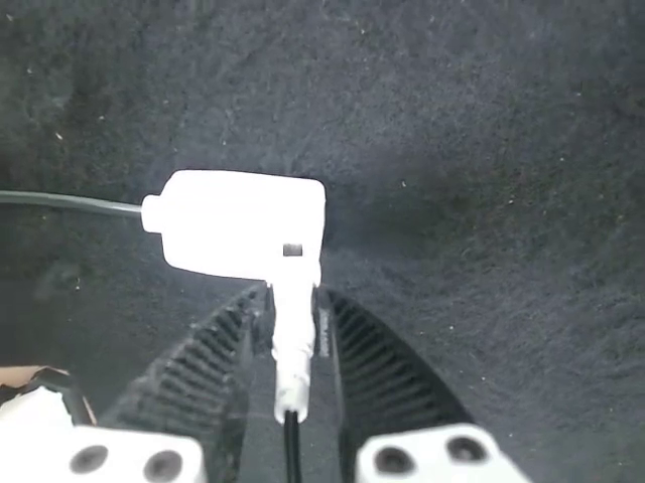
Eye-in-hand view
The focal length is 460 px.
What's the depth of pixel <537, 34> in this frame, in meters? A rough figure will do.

0.12 m, roughly.

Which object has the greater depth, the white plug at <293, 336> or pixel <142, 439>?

Farther: the white plug at <293, 336>

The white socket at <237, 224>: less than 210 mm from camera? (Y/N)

Y.

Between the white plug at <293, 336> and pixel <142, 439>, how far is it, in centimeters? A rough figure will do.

Straight line: 5 cm.

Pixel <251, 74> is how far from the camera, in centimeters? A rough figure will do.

Maybe 13 cm.

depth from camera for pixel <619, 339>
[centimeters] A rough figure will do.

Roughly 18 cm from the viewpoint.

